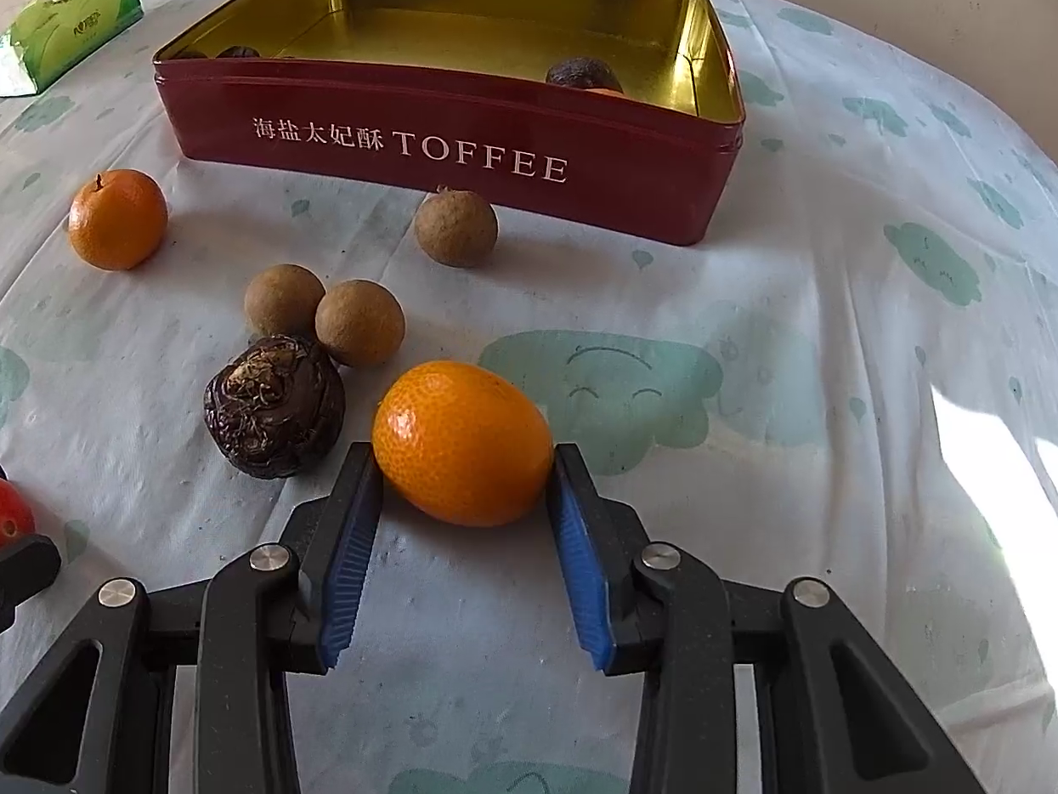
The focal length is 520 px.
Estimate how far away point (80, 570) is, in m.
0.105
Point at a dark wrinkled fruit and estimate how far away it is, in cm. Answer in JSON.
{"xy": [274, 405], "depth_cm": 11.6}
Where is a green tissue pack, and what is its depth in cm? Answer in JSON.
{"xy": [85, 2], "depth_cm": 29.0}
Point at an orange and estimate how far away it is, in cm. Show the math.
Pixel: (458, 439)
Opposite edges: (380, 403), (544, 485)
Size in pixels = √((544 - 380)² + (485 - 403)²) = 183 px
True size ≈ 3.9 cm
Distance = focal length · true size / size in pixels = 520 · 3.9 / 183 = 11.1 cm
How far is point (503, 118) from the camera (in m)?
0.155
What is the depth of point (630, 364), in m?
0.145
